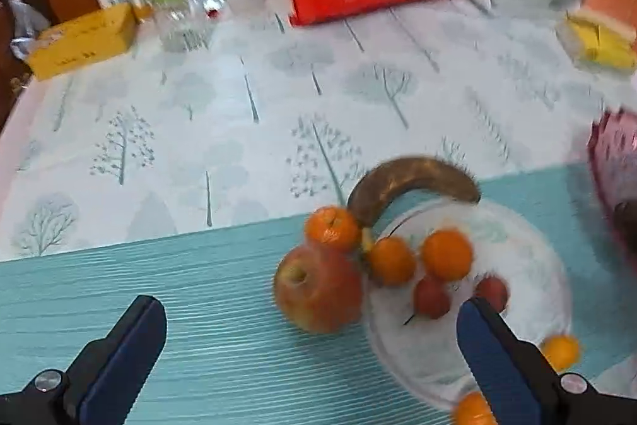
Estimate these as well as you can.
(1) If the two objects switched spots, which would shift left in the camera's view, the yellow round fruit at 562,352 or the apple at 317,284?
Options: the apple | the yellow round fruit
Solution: the yellow round fruit
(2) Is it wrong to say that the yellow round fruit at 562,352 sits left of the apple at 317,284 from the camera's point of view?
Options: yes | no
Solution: yes
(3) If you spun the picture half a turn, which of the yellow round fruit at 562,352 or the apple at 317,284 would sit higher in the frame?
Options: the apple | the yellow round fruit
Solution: the yellow round fruit
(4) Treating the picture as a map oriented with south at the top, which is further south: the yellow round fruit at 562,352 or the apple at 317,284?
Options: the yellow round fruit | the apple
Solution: the apple
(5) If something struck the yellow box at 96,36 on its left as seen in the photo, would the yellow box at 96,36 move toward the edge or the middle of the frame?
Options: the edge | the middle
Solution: the middle
